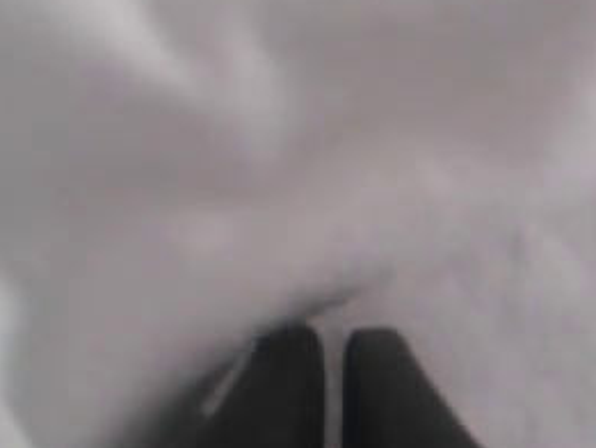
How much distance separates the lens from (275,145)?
13.4 centimetres

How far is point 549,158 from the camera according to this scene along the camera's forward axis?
0.141 metres

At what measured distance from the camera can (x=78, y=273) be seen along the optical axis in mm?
129

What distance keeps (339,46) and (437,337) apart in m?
0.038

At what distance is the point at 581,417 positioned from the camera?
0.475ft

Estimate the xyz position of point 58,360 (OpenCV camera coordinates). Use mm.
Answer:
(-27, 15, 128)

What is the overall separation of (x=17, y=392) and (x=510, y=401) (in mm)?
60

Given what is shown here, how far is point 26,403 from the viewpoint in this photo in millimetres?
127

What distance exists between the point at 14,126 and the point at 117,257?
0.061ft

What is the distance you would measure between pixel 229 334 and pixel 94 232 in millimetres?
19

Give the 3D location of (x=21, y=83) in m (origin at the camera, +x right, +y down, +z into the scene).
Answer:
(-0.030, -0.015, 0.124)

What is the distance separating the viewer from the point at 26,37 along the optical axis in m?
0.124

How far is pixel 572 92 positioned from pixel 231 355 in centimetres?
5.5

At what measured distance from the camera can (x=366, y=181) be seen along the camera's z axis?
13.6 cm

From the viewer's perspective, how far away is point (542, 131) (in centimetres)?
14.1

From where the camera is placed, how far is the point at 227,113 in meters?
0.132

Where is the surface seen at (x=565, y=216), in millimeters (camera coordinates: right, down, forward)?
(34, -1, 143)
